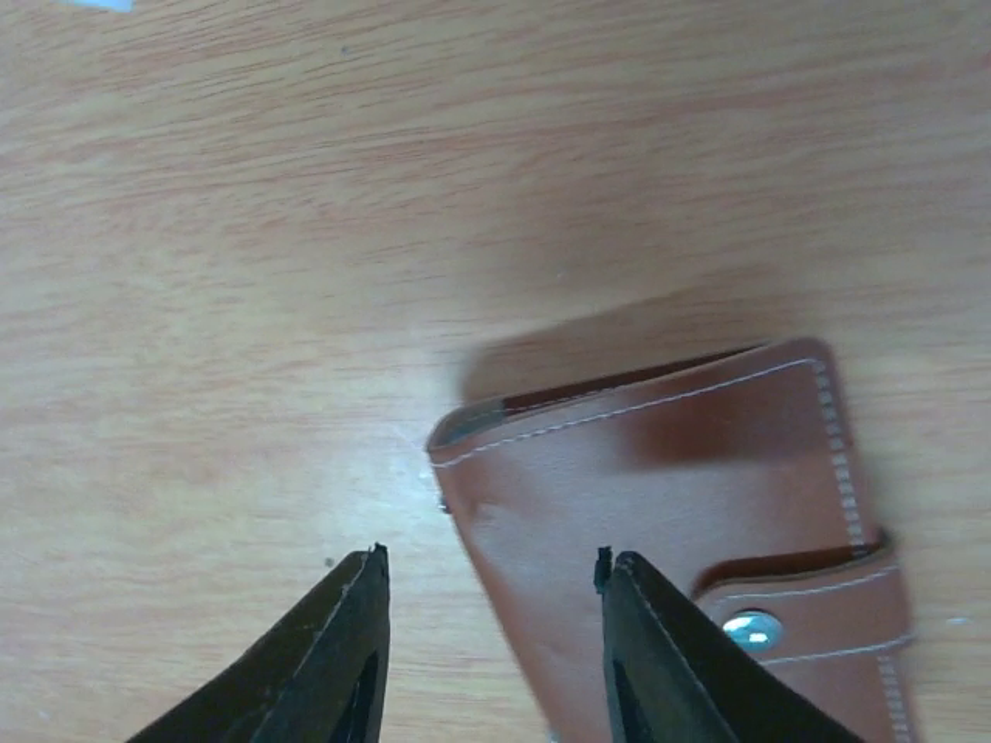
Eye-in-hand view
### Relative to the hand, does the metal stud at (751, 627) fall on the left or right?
right

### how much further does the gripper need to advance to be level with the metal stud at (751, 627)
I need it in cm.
1

